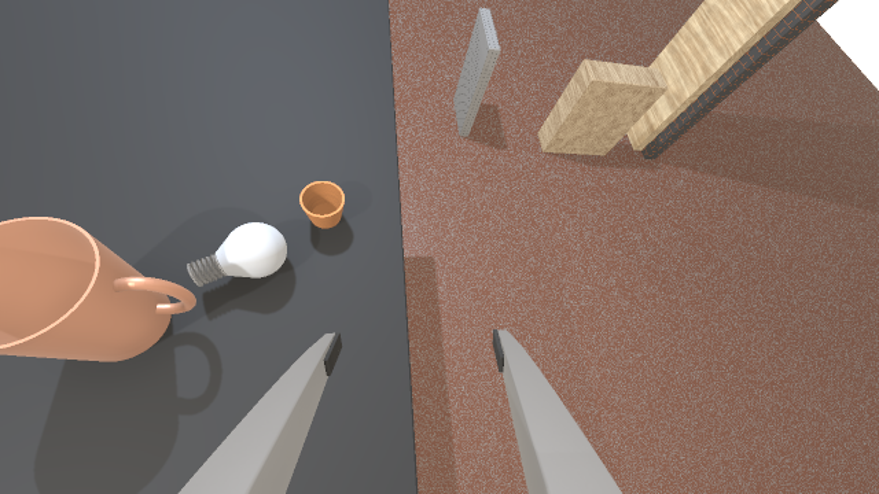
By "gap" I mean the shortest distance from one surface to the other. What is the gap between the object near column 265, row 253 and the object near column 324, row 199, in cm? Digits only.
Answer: 3.4
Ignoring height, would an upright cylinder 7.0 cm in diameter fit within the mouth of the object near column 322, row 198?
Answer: no
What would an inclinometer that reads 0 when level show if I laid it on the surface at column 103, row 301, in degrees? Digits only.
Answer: 86
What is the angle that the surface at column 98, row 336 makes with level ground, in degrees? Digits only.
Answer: 86
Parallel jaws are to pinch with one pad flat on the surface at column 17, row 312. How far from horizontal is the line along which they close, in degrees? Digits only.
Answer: 4
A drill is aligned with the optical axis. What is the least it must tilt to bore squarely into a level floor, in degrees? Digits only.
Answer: 28
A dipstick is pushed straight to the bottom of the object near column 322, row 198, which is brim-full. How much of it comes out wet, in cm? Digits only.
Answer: 3.5
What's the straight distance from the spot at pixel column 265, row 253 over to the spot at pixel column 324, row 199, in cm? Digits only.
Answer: 10.8
